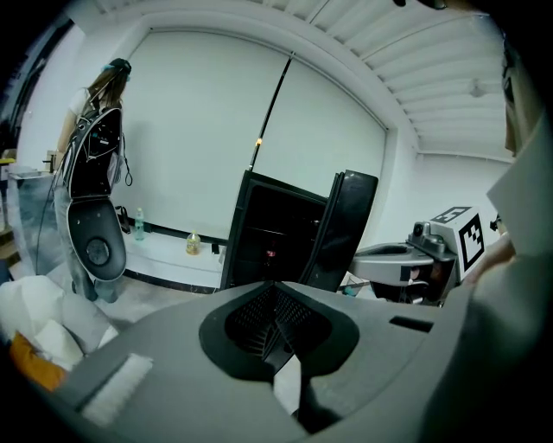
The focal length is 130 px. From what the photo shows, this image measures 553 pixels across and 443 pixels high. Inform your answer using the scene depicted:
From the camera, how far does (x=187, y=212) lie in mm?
963

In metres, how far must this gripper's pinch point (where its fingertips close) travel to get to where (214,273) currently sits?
1.053

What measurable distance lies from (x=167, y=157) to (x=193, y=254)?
81.0cm

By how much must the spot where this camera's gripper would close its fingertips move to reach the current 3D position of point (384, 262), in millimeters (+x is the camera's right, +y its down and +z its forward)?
(117, -3, 10)

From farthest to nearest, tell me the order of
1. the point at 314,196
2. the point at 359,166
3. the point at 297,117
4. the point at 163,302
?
1. the point at 359,166
2. the point at 297,117
3. the point at 163,302
4. the point at 314,196

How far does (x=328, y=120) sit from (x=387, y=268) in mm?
1594

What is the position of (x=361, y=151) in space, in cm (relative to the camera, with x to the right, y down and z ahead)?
(109.9, -84.7, 137.0)

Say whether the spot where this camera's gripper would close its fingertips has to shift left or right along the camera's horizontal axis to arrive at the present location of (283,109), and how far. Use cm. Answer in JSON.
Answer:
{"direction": "right", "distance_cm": 7.7}

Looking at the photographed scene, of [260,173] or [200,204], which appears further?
[260,173]

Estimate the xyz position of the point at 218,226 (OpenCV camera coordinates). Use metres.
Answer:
(-0.489, 0.066, 1.074)

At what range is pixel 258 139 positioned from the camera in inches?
40.26

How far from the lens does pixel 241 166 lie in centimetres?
102.1

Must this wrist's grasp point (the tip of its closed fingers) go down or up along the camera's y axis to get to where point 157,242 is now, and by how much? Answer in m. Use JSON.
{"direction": "down", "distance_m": 0.144}

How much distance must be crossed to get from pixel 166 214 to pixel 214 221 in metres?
0.424

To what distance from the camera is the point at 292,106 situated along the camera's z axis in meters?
1.025

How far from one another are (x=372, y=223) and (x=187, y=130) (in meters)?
2.353

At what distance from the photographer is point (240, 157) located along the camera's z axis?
1.002 meters

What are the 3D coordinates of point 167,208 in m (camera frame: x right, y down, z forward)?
(-0.889, -0.087, 0.900)

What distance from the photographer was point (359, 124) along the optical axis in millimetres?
1276

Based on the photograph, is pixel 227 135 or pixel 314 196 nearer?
pixel 314 196

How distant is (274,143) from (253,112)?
1.059ft

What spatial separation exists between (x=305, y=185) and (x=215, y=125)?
97.2cm

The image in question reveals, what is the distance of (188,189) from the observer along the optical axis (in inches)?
36.59

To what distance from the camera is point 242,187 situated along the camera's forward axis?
1.155 ft

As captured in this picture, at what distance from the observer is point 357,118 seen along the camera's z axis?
1.249 m

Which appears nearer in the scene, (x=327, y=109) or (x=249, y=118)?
(x=249, y=118)

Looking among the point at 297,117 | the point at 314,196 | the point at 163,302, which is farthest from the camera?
the point at 297,117
